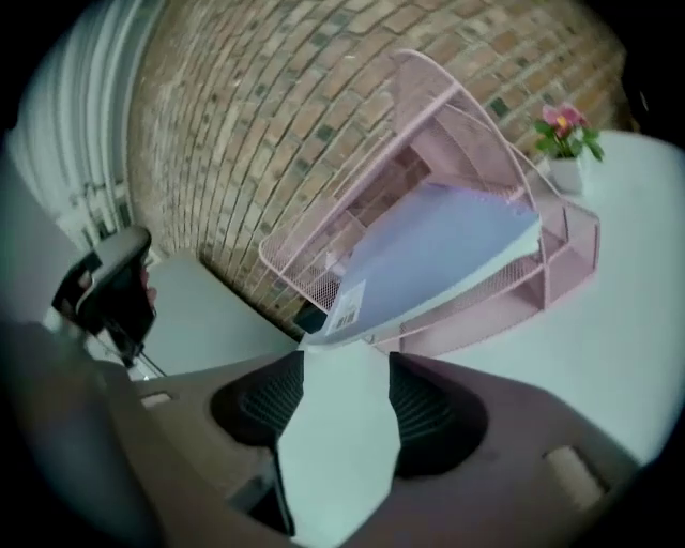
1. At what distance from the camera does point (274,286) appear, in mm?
716mm
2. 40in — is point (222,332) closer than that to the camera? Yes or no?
Yes
